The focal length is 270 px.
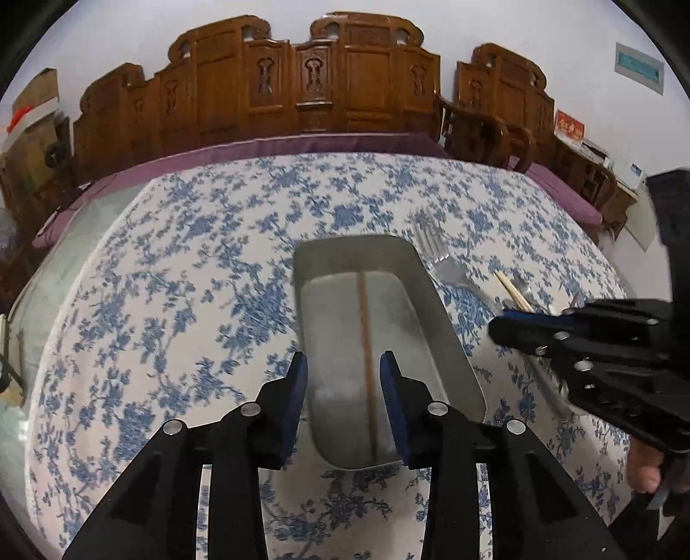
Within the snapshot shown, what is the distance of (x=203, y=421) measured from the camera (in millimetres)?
187

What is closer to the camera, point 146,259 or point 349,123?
point 146,259

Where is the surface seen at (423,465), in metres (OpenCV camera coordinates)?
(0.025, 0.054, 0.068)

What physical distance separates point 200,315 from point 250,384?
10.4cm

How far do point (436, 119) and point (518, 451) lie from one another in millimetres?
1353

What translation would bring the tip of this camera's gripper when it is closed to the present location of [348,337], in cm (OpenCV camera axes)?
(0.4, 0.7, 11.8)

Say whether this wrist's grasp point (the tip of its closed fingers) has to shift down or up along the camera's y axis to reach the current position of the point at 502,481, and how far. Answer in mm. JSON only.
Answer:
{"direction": "down", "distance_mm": 20}

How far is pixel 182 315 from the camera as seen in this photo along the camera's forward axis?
0.845 feet

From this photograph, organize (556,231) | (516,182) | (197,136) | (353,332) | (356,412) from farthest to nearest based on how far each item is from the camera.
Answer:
(197,136), (516,182), (556,231), (353,332), (356,412)

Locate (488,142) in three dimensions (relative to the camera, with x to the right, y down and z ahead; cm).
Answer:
(47.9, -50.0, 68.2)

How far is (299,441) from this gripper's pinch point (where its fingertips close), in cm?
10.6

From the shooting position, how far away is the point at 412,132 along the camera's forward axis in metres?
1.064

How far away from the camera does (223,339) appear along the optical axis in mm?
243

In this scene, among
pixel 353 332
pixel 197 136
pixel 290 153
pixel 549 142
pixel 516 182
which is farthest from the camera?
pixel 549 142

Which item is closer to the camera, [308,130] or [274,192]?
[274,192]

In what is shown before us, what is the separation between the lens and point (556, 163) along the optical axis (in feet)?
3.468

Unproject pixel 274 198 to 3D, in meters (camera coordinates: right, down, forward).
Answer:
(-0.118, -0.159, 0.417)

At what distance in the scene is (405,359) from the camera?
9.29 inches

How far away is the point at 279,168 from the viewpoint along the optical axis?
19.80 inches

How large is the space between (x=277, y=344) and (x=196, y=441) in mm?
178

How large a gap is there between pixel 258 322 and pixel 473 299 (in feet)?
0.796

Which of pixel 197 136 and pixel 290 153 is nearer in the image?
pixel 290 153

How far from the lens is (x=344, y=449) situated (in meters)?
0.183

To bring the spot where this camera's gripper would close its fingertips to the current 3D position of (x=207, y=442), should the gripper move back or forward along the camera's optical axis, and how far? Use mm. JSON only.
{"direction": "back", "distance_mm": 65}

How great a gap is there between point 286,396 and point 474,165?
2.414 ft

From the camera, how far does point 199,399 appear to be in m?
0.200

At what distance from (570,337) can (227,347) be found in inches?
10.57
